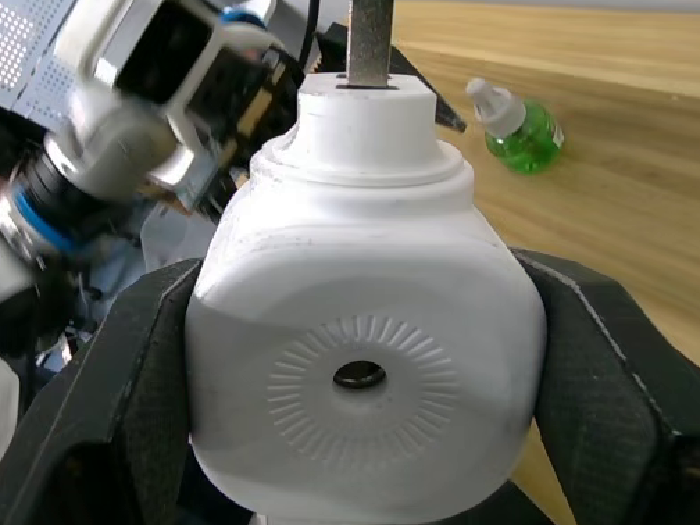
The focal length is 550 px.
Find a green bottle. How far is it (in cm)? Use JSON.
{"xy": [524, 135], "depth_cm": 35.7}
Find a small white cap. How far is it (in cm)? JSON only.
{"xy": [499, 110], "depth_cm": 34.6}
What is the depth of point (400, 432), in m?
0.086
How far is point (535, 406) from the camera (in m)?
0.086
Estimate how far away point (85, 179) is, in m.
0.295
